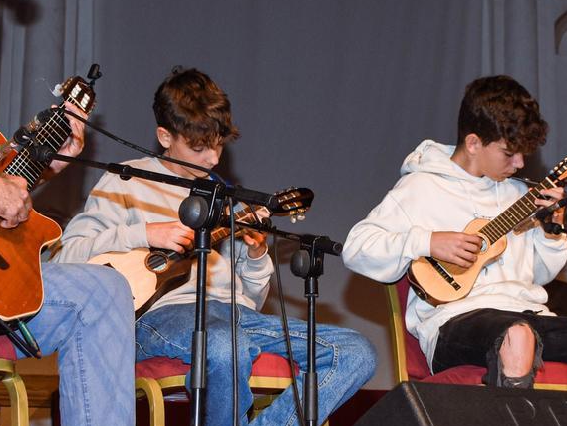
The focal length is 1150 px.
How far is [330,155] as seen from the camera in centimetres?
528

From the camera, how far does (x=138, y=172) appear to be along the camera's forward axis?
2.31 m

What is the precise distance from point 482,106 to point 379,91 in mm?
1803

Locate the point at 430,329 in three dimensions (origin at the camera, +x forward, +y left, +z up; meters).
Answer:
(3.38, -0.44, -0.35)

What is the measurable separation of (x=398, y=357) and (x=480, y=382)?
27cm

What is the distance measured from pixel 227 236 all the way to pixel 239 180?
6.18ft

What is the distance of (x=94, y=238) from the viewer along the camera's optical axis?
3.28 m

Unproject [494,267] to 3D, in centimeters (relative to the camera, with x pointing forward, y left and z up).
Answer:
(352, -65, -17)

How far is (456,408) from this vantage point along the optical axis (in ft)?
6.48

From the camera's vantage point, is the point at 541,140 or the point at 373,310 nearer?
the point at 541,140

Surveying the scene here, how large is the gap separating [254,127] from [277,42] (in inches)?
16.5

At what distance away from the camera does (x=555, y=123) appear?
224 inches

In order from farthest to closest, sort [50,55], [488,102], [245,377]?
[50,55] → [488,102] → [245,377]

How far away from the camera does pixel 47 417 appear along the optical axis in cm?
471

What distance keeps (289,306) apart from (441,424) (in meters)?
3.18

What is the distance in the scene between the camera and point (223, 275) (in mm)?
3427

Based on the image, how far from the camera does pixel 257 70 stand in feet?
17.3

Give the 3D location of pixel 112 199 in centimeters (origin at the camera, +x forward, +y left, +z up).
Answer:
(346, 51, 4)

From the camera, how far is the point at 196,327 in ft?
7.63

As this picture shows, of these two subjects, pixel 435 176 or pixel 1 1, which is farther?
pixel 1 1

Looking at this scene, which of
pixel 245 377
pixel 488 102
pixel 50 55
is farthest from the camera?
pixel 50 55

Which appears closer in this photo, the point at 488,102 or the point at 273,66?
the point at 488,102

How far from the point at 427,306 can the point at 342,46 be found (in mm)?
2175
